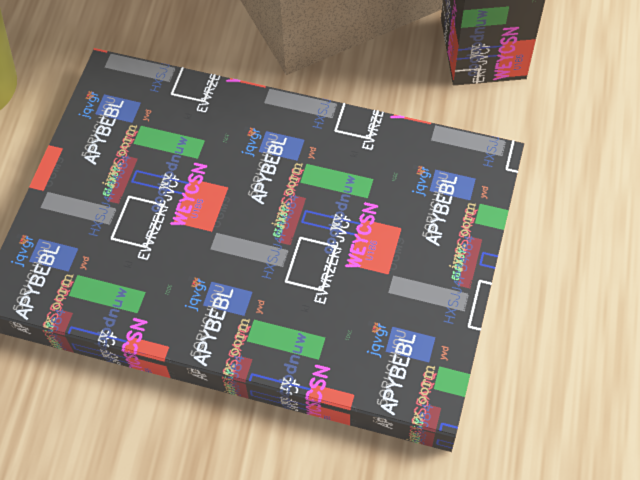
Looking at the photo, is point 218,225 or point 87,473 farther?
point 218,225

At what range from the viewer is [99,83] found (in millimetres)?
567

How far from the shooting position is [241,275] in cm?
51.5

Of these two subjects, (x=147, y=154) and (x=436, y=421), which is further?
(x=147, y=154)

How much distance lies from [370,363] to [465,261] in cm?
6.7

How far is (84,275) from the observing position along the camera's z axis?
51.7 cm

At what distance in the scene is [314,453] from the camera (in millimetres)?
497

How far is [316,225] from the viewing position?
1.727 feet

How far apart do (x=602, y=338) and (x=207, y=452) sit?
0.615ft

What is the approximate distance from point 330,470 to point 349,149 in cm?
15.4

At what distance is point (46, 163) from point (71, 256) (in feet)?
0.176

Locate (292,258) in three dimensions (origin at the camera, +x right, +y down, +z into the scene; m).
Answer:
(-0.013, 0.009, 0.519)

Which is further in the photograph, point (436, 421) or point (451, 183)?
point (451, 183)

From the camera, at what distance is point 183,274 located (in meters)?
0.516

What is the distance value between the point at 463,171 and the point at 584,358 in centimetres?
10.4

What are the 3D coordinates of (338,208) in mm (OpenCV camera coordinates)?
(9, -15, 530)

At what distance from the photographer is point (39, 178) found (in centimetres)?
54.2

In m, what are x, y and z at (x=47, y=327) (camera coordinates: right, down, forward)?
(-0.122, 0.039, 0.505)

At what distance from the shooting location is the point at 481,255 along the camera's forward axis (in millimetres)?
517

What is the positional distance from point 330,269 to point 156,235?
83mm

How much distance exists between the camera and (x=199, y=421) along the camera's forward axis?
505 mm
